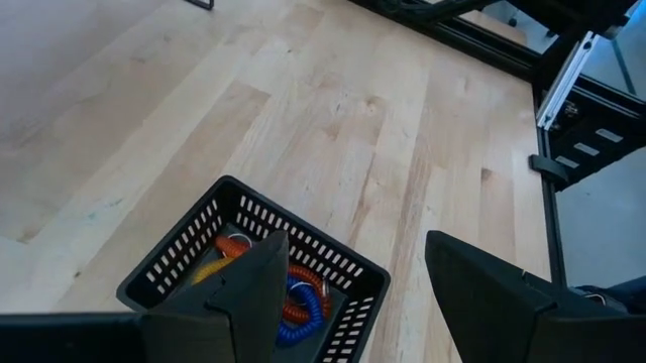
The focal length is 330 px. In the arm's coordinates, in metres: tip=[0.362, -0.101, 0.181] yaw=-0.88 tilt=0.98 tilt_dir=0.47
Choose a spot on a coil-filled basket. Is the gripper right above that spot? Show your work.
Coil-filled basket: pixel (182, 272)
Going straight down, the gripper lands at: (266, 335)
Gap right in the image ≈ -0.073 m
Gap up in the image ≈ 0.041 m
Image right, in the arm's axes = (cos(yaw), sin(yaw)) = (cos(-0.88), sin(-0.88)) = (0.637, -0.771)
Image up, in the arm's axes = (-sin(yaw), cos(yaw)) = (0.771, 0.637)
Move = gap right · image right + gap up · image up = -0.073 · (0.637, -0.771) + 0.041 · (0.771, 0.637) = (-0.015, 0.082) m
New position = tip + move = (0.362, -0.101) + (-0.015, 0.082) = (0.347, -0.019) m
Distance to move = √((-0.015)² + 0.082²) = 0.083 m
Lined up (within 0.02 m)? 0.083 ≥ 0.02, so no
